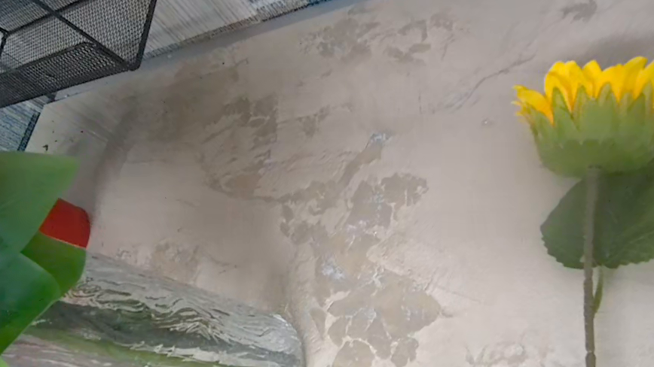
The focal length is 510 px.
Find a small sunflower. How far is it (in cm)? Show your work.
Location: (603, 113)
Edge pixels: (606, 67), (613, 172)
Span in the image = √((613 - 606)² + (172 - 67)²) = 105 px
Actual span ≈ 5.2 cm
Depth = focal length × actual span / span in the image = 510 × 5.2 / 105 = 25.3 cm
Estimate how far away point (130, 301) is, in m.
0.265
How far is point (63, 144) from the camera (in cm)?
67.2
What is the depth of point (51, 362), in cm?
23.6
